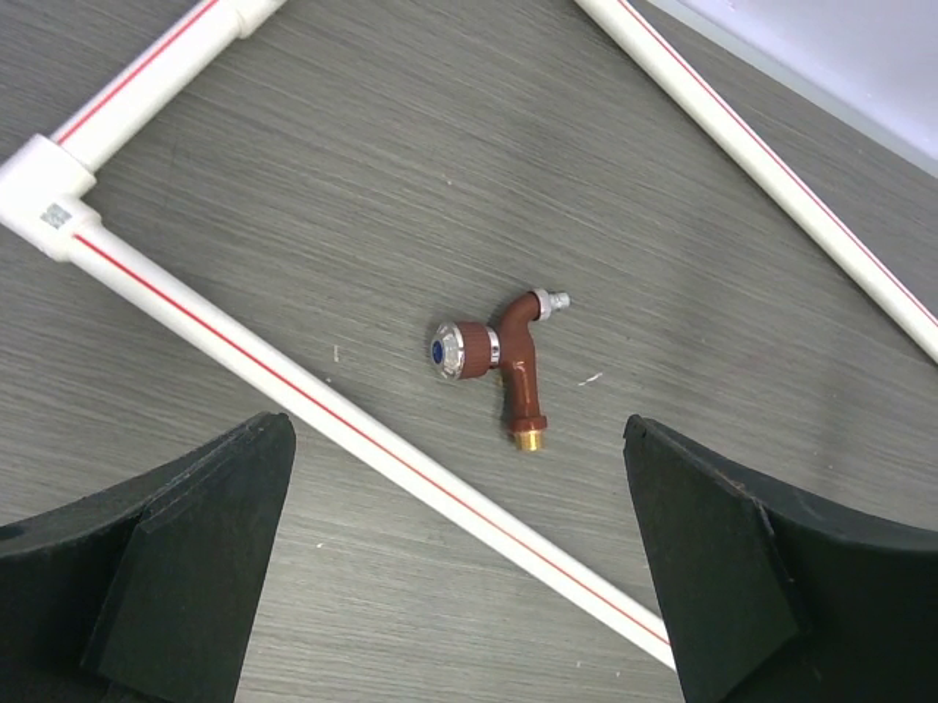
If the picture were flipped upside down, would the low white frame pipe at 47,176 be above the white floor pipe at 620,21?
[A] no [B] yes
[B] yes
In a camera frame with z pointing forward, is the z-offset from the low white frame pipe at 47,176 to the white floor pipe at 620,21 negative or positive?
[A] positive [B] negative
[A] positive
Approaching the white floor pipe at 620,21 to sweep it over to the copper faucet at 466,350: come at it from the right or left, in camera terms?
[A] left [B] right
[B] right
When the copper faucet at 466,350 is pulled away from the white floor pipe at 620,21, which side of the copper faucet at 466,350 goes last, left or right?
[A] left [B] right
[B] right
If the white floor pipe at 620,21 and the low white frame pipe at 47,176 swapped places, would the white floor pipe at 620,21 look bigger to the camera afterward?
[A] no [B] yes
[B] yes
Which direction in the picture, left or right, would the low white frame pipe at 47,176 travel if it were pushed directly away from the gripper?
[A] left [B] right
[A] left
